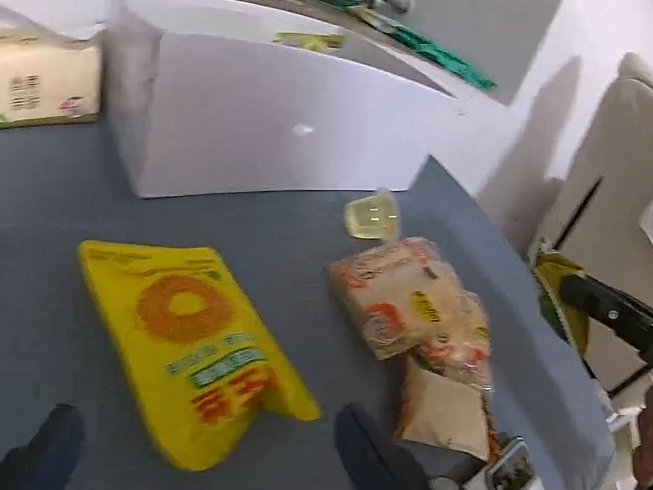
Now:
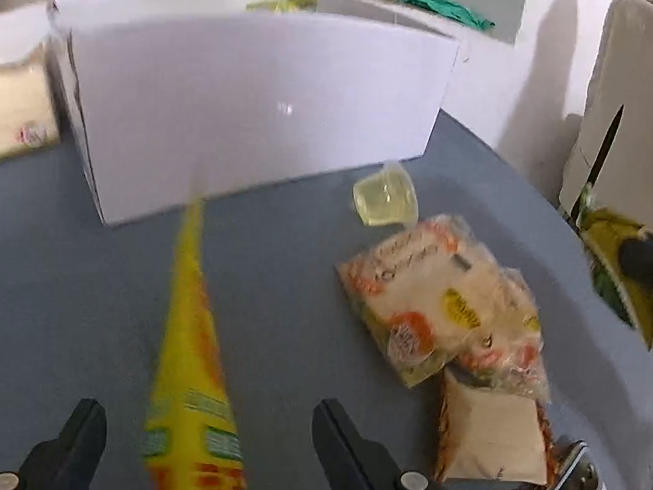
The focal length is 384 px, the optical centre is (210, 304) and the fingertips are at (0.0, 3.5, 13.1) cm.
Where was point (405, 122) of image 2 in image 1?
[398, 160]
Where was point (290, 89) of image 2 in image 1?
[313, 117]
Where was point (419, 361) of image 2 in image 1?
[389, 342]
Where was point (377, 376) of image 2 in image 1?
[354, 349]
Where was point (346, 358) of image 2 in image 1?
[330, 333]
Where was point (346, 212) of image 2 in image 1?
[338, 224]
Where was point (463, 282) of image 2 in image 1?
[429, 288]
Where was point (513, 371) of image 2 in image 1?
[463, 366]
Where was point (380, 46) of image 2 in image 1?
[389, 93]
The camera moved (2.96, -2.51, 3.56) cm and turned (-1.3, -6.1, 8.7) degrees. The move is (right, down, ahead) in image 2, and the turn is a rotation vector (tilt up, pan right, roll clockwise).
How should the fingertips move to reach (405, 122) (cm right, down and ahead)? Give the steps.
In image 1: (398, 160)
Lens distortion: too large to triangulate
Estimated depth ≈ 24.9 cm
Right of the camera ≈ 15.3 cm
Down from the camera ≈ -14.3 cm
Offset = (right, down, depth) − fingertips = (15.3, -14.3, 24.9) − (0.0, 3.5, 13.1) = (15.3, -17.8, 11.8) cm
Between the fingers? no
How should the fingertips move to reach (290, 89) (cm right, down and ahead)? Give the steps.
In image 1: (313, 117)
Lens distortion: large, but it has little effect on this depth
Corrected for the turn = (313, 117) rotated by (1.3, 6.1, -8.7) degrees = (328, 83)
Disparity in x = 328 − 290 = 38 px
Pixels from centre = 328 − 210 = 118 px
Depth = (focal length × move right − pixels from centre × move ahead) ÷ disparity = (384 × 2.96 − 118 × 3.56) ÷ 38 = (1136.64 − 420.08) ÷ 38 = 716.56 ÷ 38 = 18.9 cm
Right of the camera ≈ 4.5 cm
Down from the camera ≈ -12.2 cm
Offset = (right, down, depth) − fingertips = (4.5, -12.2, 18.9) − (0.0, 3.5, 13.1) = (4.5, -15.7, 5.8) cm
Between the fingers? no
